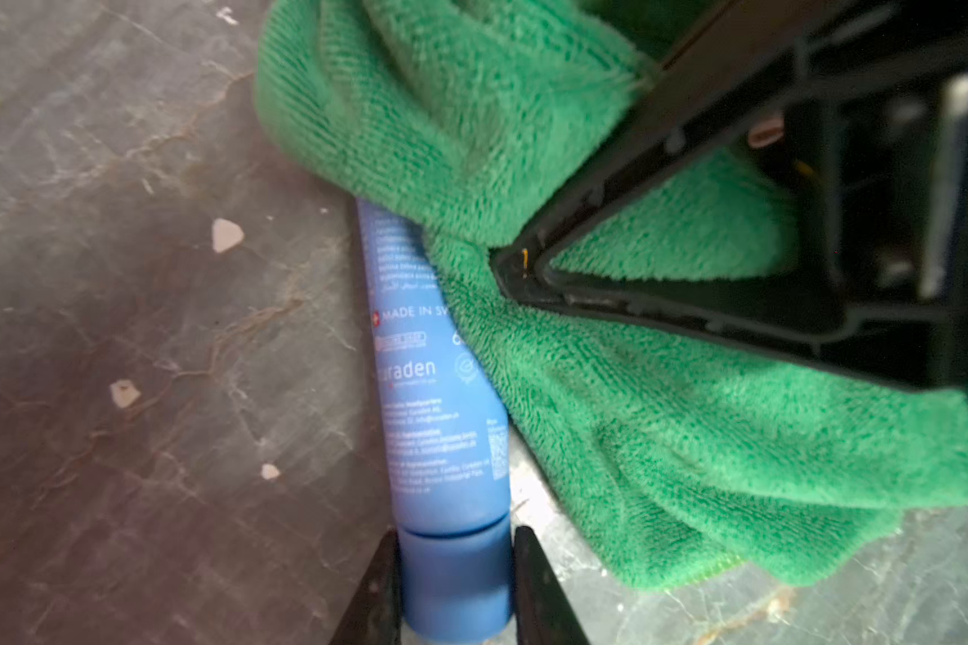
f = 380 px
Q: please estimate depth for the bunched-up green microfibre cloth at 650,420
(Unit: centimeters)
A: 9.2 cm
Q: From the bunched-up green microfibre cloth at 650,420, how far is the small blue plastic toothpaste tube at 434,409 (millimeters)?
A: 53 mm
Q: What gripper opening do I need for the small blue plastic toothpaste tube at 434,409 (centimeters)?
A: 2.9 cm
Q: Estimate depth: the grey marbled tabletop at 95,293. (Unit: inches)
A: 4.1 in
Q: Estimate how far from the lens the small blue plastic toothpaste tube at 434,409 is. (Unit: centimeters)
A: 8.4 cm
